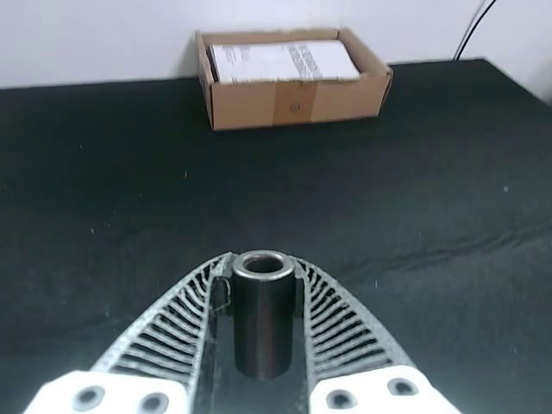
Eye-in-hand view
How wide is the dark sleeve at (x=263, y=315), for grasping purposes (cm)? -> Approximately 1.9 centimeters.
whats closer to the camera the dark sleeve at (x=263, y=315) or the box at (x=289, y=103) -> The dark sleeve.
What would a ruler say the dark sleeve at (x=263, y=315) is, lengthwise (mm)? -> Approximately 41 millimeters.
